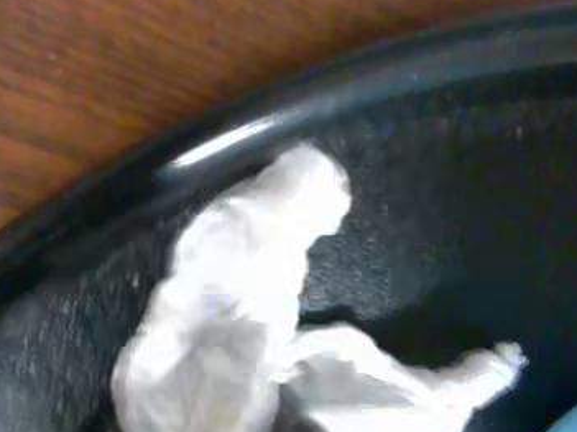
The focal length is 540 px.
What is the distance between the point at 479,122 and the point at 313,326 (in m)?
0.051

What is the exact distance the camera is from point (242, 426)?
81 mm

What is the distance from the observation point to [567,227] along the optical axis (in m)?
0.124

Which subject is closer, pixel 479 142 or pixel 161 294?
pixel 161 294

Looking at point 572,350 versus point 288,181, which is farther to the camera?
point 572,350

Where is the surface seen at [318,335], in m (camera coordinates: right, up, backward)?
(0.005, -0.022, -0.099)

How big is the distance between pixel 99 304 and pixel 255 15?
5.8 centimetres

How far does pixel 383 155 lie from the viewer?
4.12 inches

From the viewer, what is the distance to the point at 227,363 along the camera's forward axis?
8.6 centimetres

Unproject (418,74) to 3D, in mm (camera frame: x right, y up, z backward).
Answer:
(20, 23, -89)

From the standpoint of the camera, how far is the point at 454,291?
0.389 feet

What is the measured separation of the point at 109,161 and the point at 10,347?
39 mm

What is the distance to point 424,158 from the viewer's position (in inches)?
4.26

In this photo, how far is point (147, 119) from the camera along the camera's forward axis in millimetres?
91

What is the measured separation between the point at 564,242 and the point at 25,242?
4.35 inches

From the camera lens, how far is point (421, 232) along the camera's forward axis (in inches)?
4.43

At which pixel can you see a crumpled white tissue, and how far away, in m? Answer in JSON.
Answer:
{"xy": [237, 339], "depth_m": 0.088}

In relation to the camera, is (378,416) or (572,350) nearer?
(378,416)
